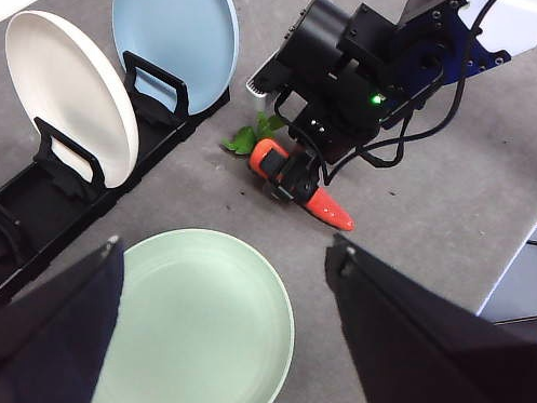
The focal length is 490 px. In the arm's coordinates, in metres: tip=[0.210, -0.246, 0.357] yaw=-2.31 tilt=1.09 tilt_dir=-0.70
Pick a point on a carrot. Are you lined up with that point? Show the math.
Carrot: pixel (330, 210)
Going straight down, the gripper lands: below the picture
Error right in the picture ≈ 0.084 m
Error up in the picture ≈ 0.235 m
Picture right, in the arm's axes = (cos(yaw), sin(yaw)) = (cos(-2.31), sin(-2.31)) = (-0.674, -0.739)
Picture up, in the arm's axes = (-sin(yaw), cos(yaw)) = (0.739, -0.674)
Move = error right · picture right + error up · picture up = 0.084 · (-0.674, -0.739) + 0.235 · (0.739, -0.674) = (0.117, -0.220) m
Goal = tip + move = (0.210, -0.246) + (0.117, -0.220) = (0.327, -0.466) m
Distance to move = √(0.117² + (-0.220)²) = 0.249 m
Lined up (within 0.02 m)? 0.249 ≥ 0.02, so no
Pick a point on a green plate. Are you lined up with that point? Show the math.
Green plate: pixel (192, 320)
Going straight down, the gripper lands: below the picture
Error right in the picture ≈ -0.061 m
Error up in the picture ≈ 0.130 m
Picture right, in the arm's axes = (cos(yaw), sin(yaw)) = (cos(-2.31), sin(-2.31)) = (-0.674, -0.739)
Picture up, in the arm's axes = (-sin(yaw), cos(yaw)) = (0.739, -0.674)
Move = error right · picture right + error up · picture up = -0.061 · (-0.674, -0.739) + 0.130 · (0.739, -0.674) = (0.137, -0.043) m
Goal = tip + move = (0.210, -0.246) + (0.137, -0.043) = (0.347, -0.289) m
Distance to move = √(0.137² + (-0.043)²) = 0.144 m
Lined up (within 0.02 m)? 0.144 ≥ 0.02, so no
